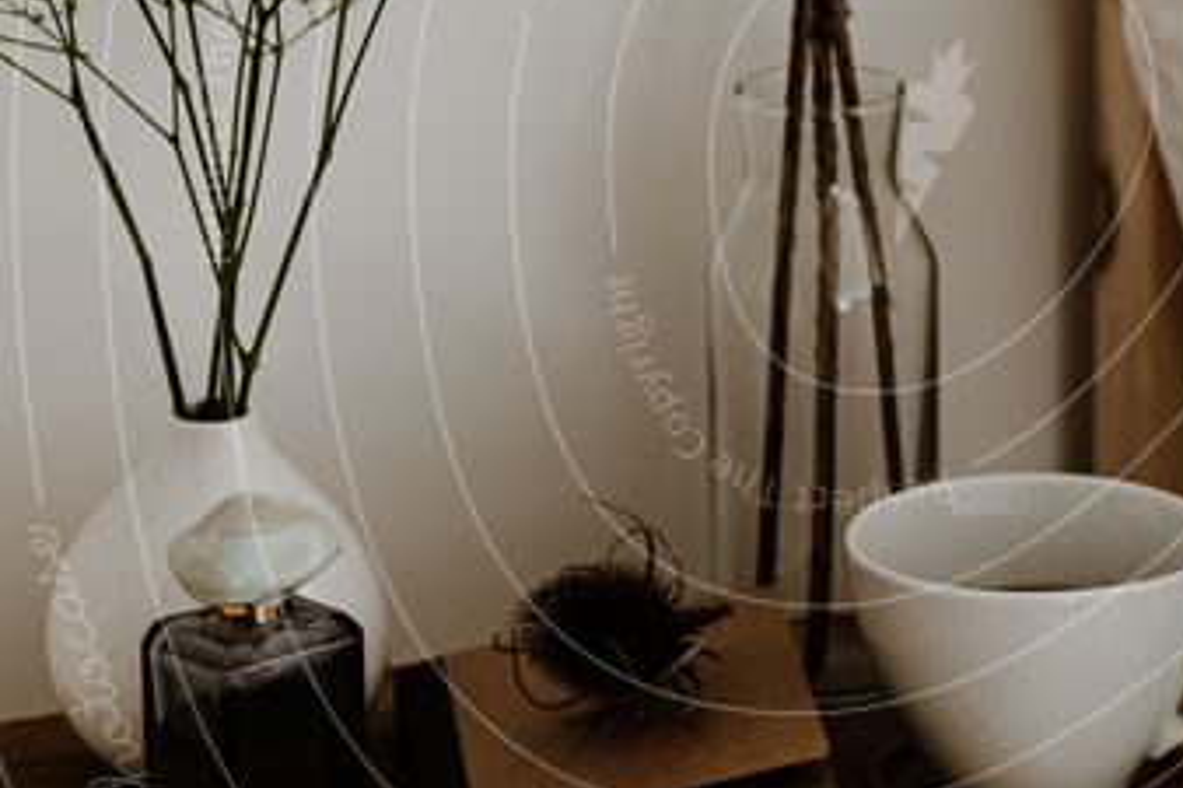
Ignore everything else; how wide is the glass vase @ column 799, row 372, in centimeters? 7 centimeters
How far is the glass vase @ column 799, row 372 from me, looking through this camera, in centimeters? 179 centimeters
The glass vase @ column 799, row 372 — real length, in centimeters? 19 centimeters
